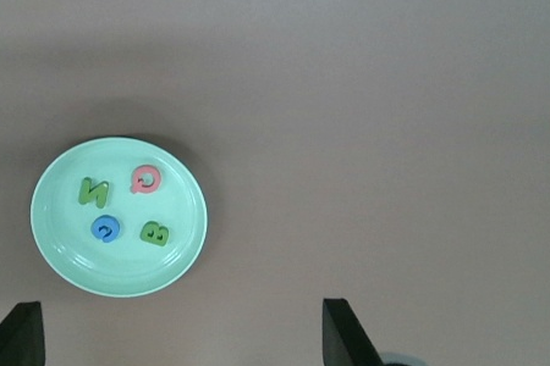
the mint green plate near [65, 250] horizontal offset from tool tip	16.1 centimeters to the left
